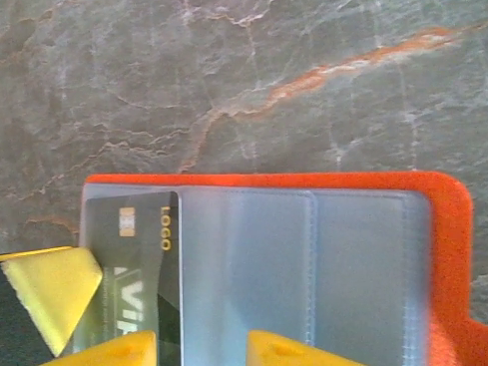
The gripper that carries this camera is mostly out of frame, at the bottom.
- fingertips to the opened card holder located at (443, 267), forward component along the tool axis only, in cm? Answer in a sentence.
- Projected onto the approach axis, the distance from the fingertips to the opened card holder located at (443, 267) comes to 1.3 cm.
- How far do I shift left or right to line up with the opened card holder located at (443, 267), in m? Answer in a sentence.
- The TCP must translate sideways to align with the opened card holder located at (443, 267), by 0.061 m to the right.
